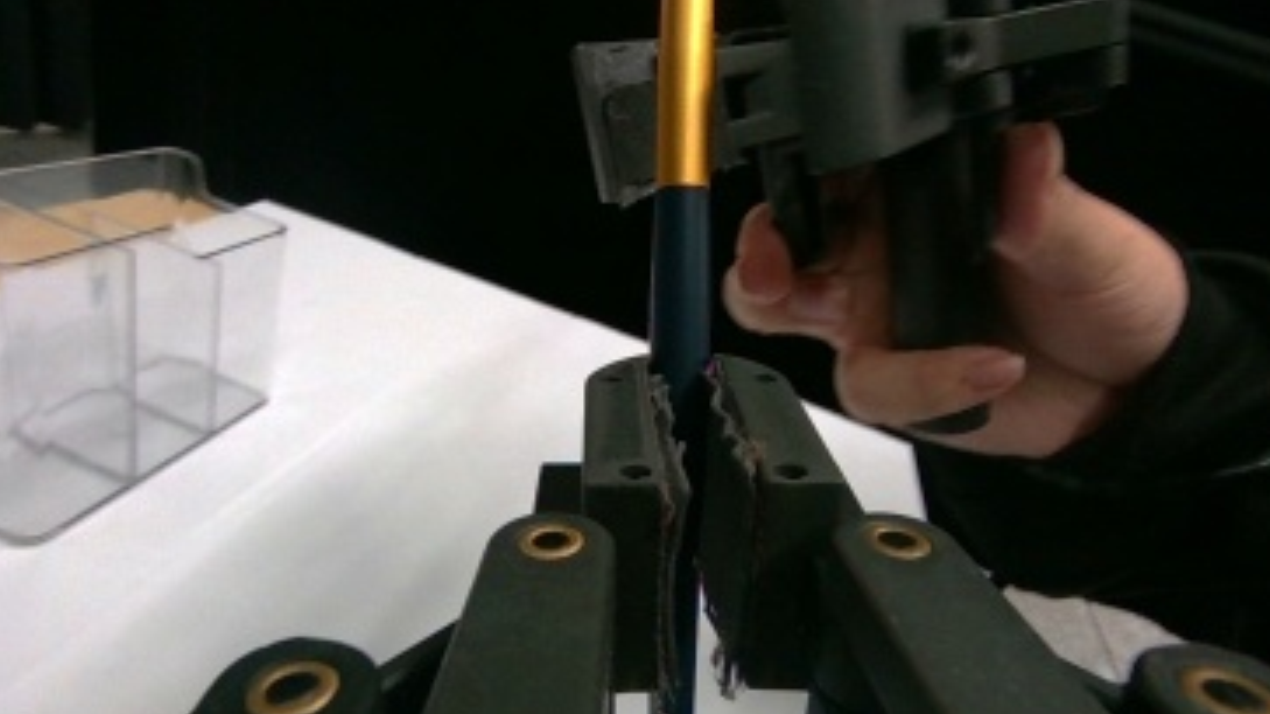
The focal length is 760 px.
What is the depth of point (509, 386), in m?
0.43
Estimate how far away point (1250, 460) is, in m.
0.21
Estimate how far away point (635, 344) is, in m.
0.54
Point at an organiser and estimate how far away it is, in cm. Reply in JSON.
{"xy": [75, 281], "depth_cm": 22.7}
